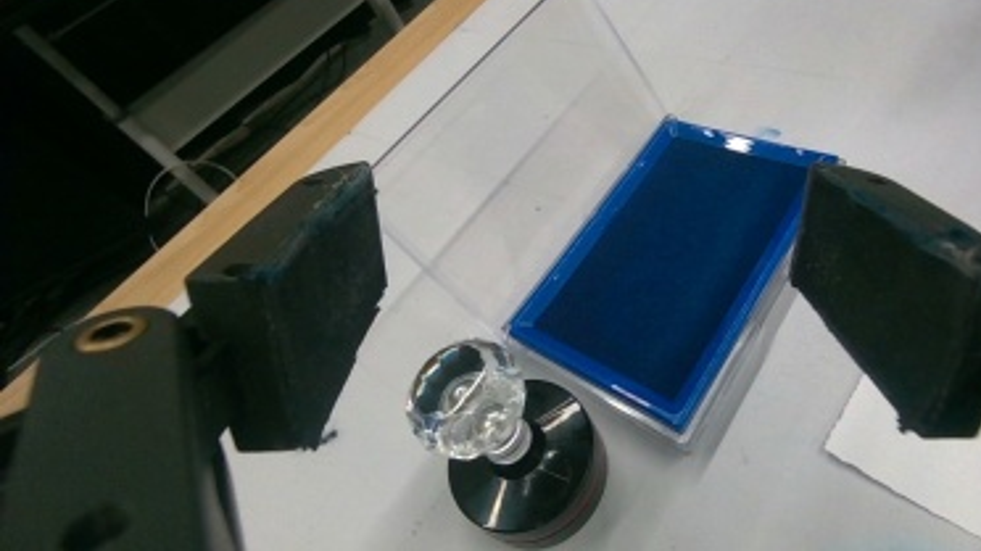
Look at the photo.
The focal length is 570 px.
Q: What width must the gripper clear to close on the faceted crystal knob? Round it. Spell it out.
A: Three centimetres
